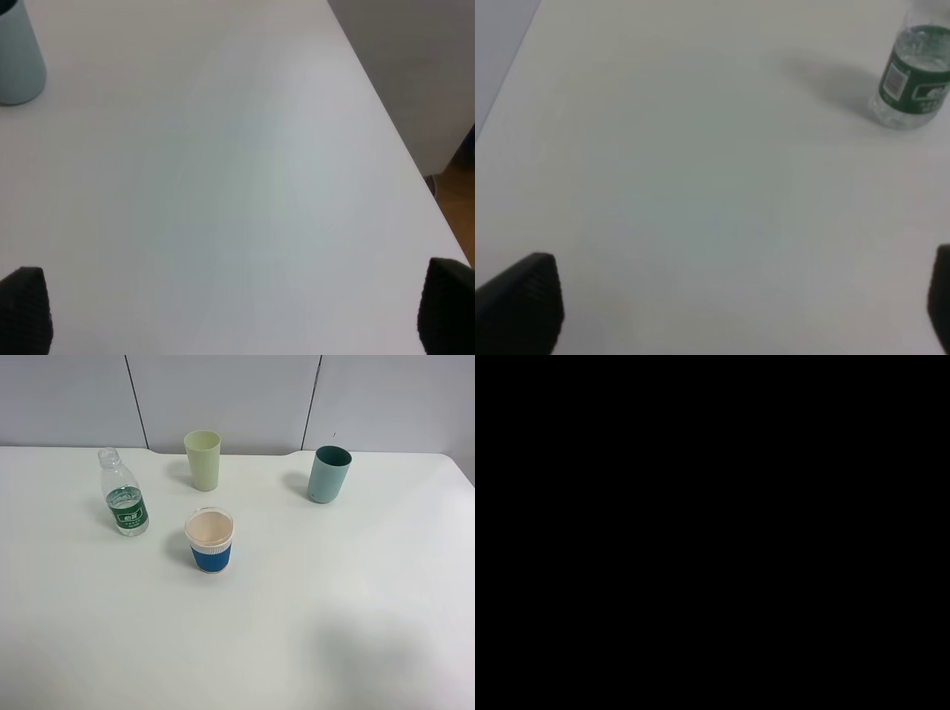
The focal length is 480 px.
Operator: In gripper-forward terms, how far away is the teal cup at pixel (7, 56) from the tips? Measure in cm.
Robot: 33.6
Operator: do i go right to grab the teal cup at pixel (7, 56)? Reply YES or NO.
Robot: NO
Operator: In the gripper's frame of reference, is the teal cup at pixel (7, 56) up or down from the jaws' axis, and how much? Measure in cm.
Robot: up: 1.8
